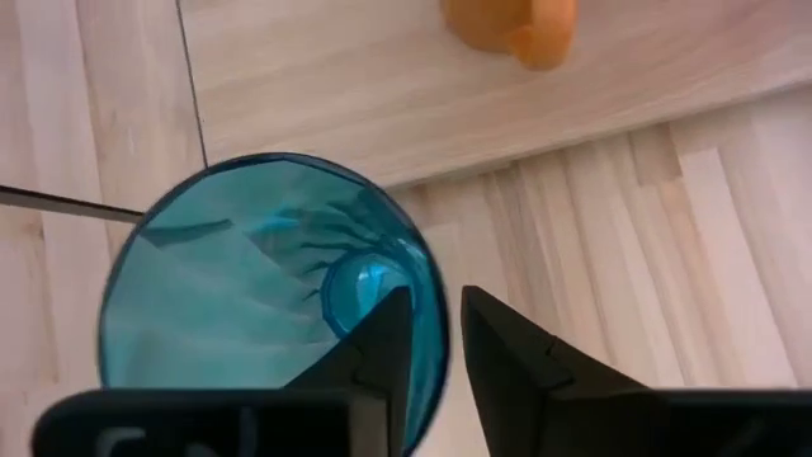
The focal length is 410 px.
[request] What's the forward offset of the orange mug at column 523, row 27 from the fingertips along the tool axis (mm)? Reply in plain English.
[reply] Only counting the approach direction, the orange mug at column 523, row 27 is forward of the fingertip plane by 65 millimeters.
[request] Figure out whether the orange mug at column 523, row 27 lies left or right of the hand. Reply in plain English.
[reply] Measured against the claw, the orange mug at column 523, row 27 lies right.
